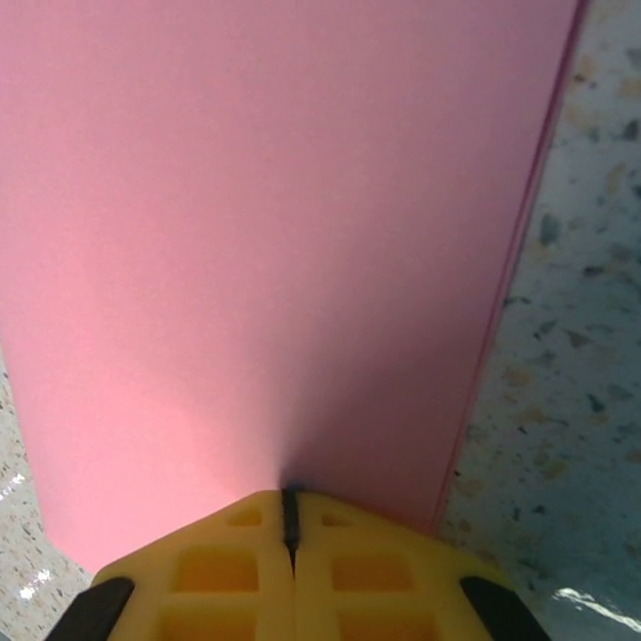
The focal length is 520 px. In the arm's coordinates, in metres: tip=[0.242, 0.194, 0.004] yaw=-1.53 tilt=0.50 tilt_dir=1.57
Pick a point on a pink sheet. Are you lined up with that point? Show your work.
Pink sheet: pixel (250, 206)
Spot straight below the gripper: (298, 517)
Error right in the image ≈ -0.007 m
Error up in the image ≈ 0.055 m
Image right, in the arm's axes = (cos(yaw), sin(yaw)) = (cos(-1.53), sin(-1.53)) = (0.041, -0.999)
Image up, in the arm's axes = (-sin(yaw), cos(yaw)) = (0.999, 0.041)
Move = error right × image right + error up × image up = -0.007 × (0.041, -0.999) + 0.055 × (0.999, 0.041) = (0.055, 0.009) m
New position = tip + move = (0.242, 0.194) + (0.055, 0.009) = (0.297, 0.203) m
Length of the move = √(0.055² + 0.009²) = 0.056 m
Lined up (within 0.02 m)? 0.056 ≥ 0.02, so no
